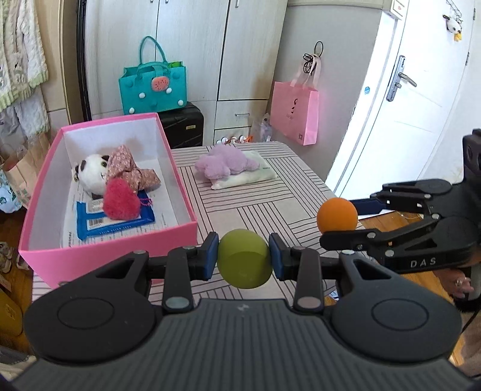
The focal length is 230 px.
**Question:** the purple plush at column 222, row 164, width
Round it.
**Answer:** ~4 inches

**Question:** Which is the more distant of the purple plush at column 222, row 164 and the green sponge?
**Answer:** the purple plush

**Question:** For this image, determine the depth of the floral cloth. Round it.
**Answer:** ~13 inches

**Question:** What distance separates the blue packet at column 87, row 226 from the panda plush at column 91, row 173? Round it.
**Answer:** ~3 inches

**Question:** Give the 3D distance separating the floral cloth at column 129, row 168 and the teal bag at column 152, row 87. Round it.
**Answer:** ~25 inches

